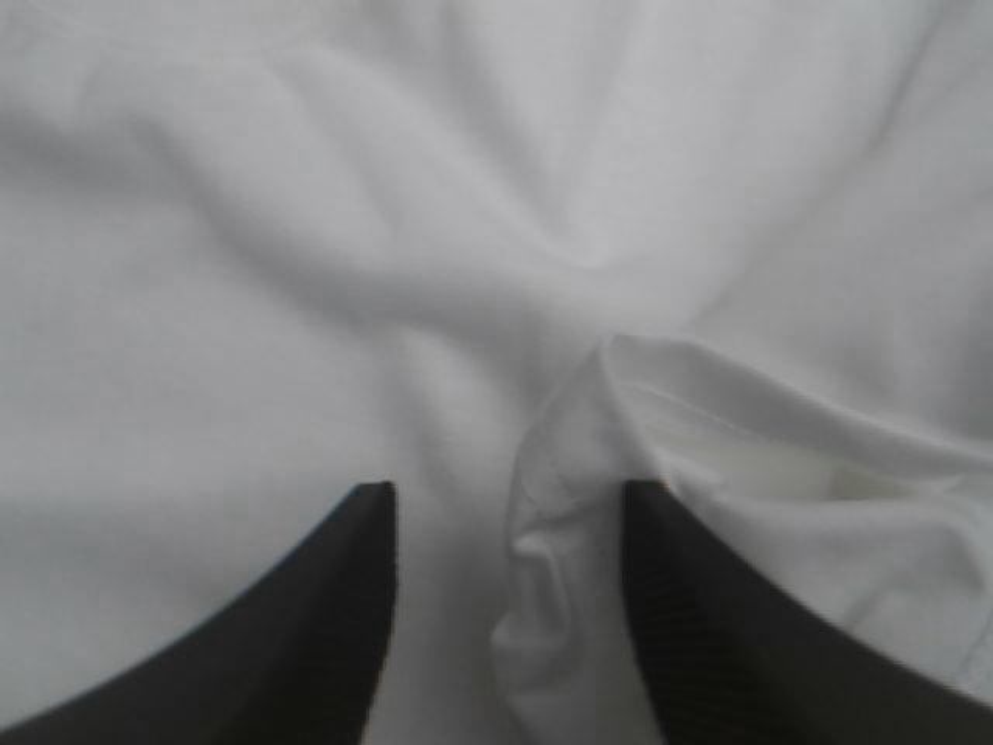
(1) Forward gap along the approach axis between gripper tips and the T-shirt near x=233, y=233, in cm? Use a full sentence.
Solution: For the fingertips to be even with the T-shirt near x=233, y=233, the arm must advance 9cm.
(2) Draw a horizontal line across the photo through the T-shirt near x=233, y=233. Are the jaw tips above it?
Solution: No.
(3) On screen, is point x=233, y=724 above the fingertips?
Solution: No.
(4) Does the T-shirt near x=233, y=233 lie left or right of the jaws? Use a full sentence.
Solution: Relative to the end effector, the T-shirt near x=233, y=233 falls on the left.
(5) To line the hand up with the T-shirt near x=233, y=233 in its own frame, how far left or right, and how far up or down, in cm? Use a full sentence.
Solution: To center the T-shirt near x=233, y=233 on the tool axis, the gripper moves 7cm to the left and 3cm up.
